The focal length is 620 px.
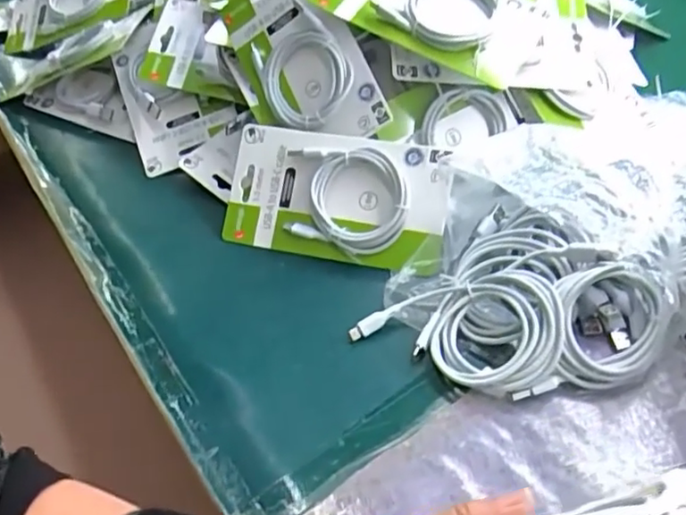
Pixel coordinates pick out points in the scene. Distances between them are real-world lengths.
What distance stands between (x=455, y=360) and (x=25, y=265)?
61.06 inches

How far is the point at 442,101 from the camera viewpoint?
51.0 cm

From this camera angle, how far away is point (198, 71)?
1.919 feet

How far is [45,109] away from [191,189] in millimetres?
239

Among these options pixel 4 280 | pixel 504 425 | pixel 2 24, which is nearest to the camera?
pixel 504 425

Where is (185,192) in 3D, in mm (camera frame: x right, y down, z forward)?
(-143, -59, 561)

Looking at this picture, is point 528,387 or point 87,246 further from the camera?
point 87,246

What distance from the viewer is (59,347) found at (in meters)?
1.701

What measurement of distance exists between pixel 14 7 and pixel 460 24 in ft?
2.077

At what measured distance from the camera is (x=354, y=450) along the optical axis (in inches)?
14.98

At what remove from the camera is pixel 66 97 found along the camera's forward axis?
65.6cm

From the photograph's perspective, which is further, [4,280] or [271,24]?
[4,280]

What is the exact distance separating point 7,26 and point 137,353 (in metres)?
0.601

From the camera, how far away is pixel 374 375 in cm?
41.8

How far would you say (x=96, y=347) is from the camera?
5.590 ft

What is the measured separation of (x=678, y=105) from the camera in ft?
1.827

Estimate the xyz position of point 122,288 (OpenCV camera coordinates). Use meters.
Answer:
(-0.173, 0.024, 0.487)

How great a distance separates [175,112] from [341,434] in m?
0.369

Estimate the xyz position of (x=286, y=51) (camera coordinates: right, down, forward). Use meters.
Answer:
(-0.048, -0.174, 0.522)

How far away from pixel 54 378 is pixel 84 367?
8.5cm

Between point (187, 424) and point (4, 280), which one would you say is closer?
point (187, 424)

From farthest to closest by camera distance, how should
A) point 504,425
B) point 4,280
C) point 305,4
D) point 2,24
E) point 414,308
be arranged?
point 4,280, point 2,24, point 305,4, point 414,308, point 504,425

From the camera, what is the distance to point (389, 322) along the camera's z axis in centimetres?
44.9
